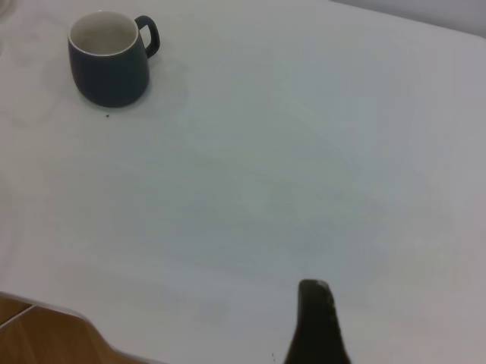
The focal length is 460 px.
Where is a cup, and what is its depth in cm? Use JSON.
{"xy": [108, 53], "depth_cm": 58.2}
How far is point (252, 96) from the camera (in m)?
0.62
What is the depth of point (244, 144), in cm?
57.8
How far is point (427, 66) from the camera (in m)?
0.67
